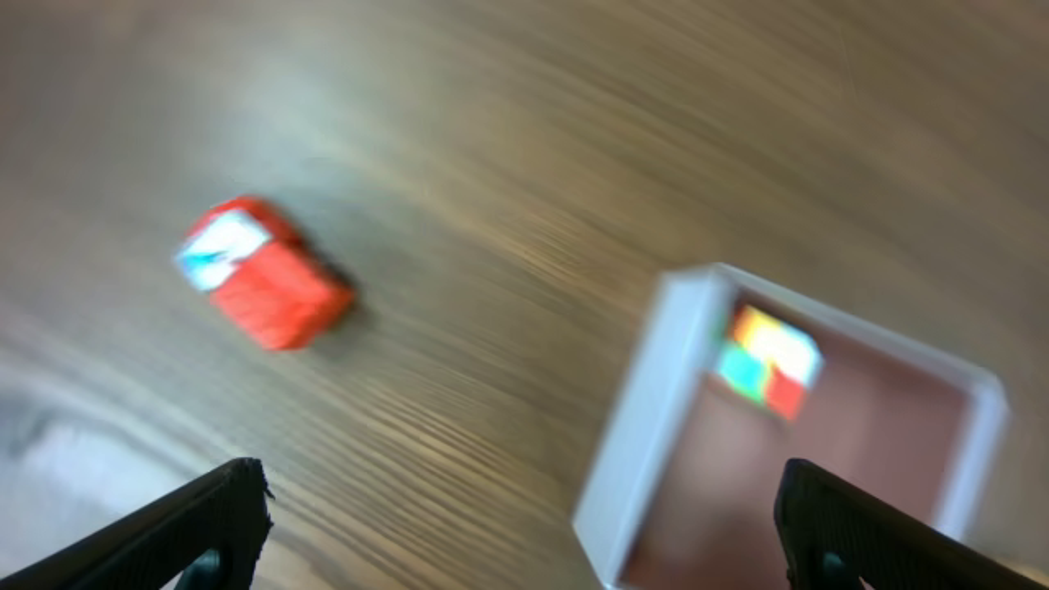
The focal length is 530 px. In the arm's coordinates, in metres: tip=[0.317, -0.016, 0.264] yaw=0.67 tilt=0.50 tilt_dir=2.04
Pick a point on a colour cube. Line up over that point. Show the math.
Colour cube: at (771, 361)
Where the gripper would land: (480, 359)
Offset right in the image ~ 0.183 m
Offset up in the image ~ 0.003 m
Image right, in the arm's axes = (cos(yaw), sin(yaw)) = (cos(0.67), sin(0.67)) = (0.784, 0.621)
Image up, in the arm's axes = (-sin(yaw), cos(yaw)) = (-0.621, 0.784)
Move = offset right * image right + offset up * image up = 0.183 * (0.784, 0.621) + 0.003 * (-0.621, 0.784) = (0.142, 0.116) m
Target = tip + move = (0.317, -0.016) + (0.142, 0.116) = (0.459, 0.100) m
Distance to move = sqrt(0.142**2 + 0.116**2) = 0.183 m
Already lined up (within 0.02 m)? 0.183 >= 0.02, so no
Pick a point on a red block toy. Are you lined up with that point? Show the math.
Red block toy: at (246, 261)
Where the gripper would land: (480, 359)
Offset right in the image ~ -0.133 m
Offset up in the image ~ 0.058 m
Image right, in the arm's axes = (cos(yaw), sin(yaw)) = (cos(0.67), sin(0.67)) = (0.784, 0.621)
Image up, in the arm's axes = (-sin(yaw), cos(yaw)) = (-0.621, 0.784)
Move = offset right * image right + offset up * image up = -0.133 * (0.784, 0.621) + 0.058 * (-0.621, 0.784) = (-0.140, -0.037) m
Target = tip + move = (0.317, -0.016) + (-0.140, -0.037) = (0.177, -0.053) m
Distance to move = sqrt((-0.140)**2 + (-0.037)**2) = 0.145 m
Lined up (within 0.02 m)? 0.145 >= 0.02, so no
